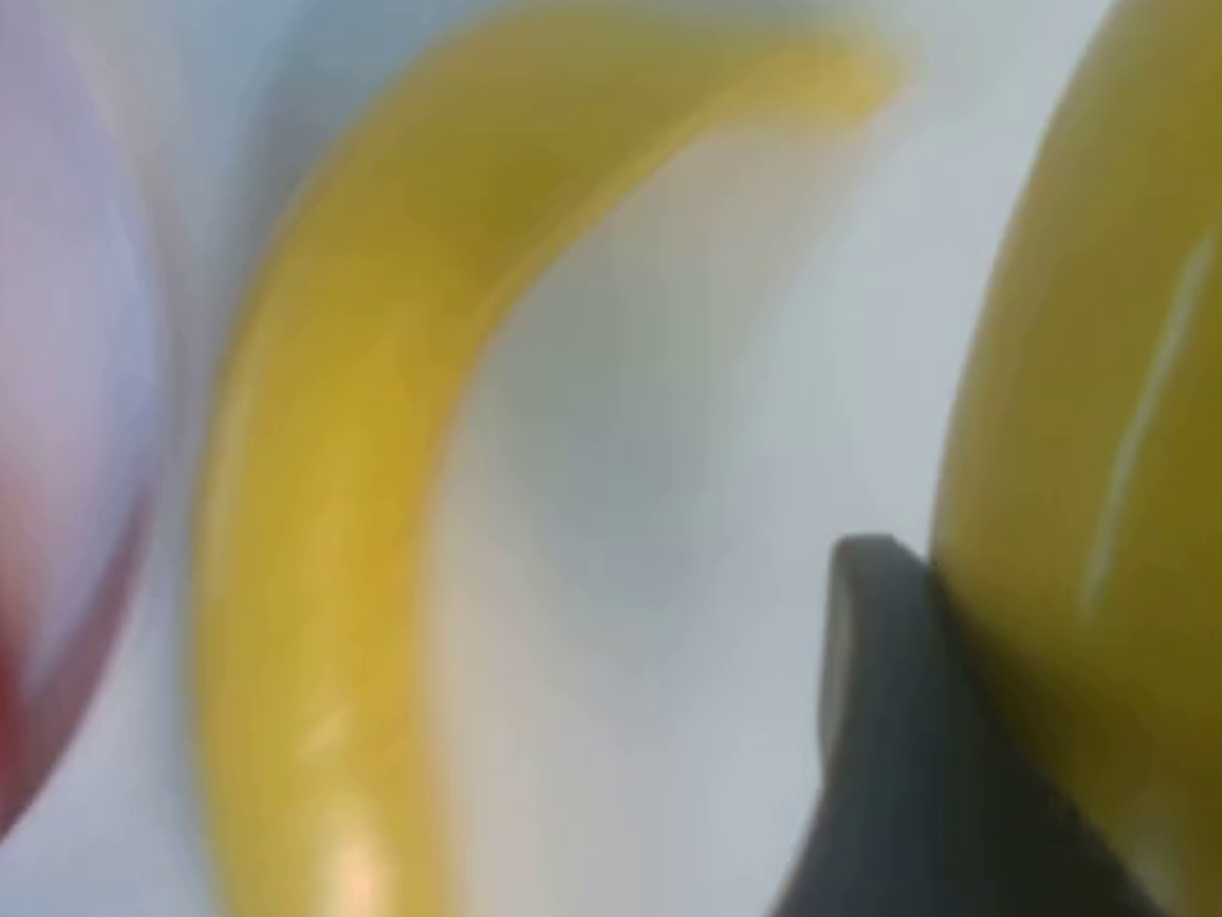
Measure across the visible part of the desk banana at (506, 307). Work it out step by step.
Real size: about 14.3 cm
Endpoints: (217, 853), (666, 6)
Size in pixels = sqrt((666 - 217)^2 + (853 - 6)^2) = 959 px
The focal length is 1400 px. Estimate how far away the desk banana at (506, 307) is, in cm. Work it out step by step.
Distance from the camera = focal length * real size / size in pixels = 1400 * 14.3 / 959 = 20.9 cm
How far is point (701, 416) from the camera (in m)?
0.225
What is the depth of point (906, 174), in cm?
21.5
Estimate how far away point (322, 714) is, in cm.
20.4
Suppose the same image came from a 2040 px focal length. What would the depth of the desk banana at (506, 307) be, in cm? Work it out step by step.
Distance from the camera = focal length * real size / size in pixels = 2040 * 14.3 / 959 = 30.4 cm
